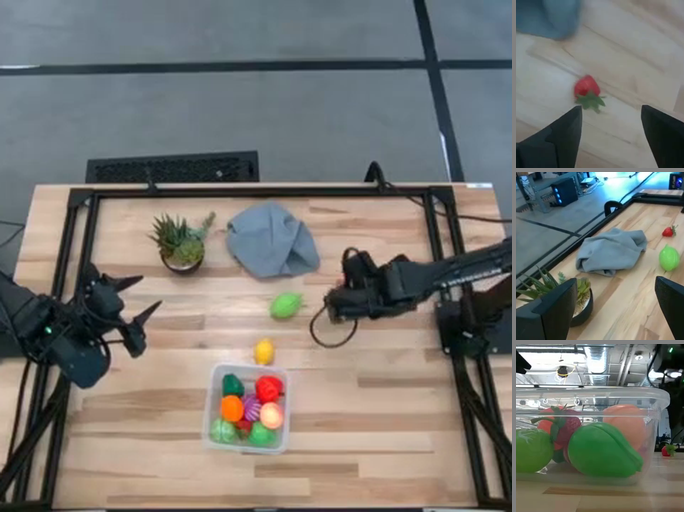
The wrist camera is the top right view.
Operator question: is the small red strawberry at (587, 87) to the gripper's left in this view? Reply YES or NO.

YES.

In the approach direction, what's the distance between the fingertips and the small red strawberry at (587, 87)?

7.6 cm.

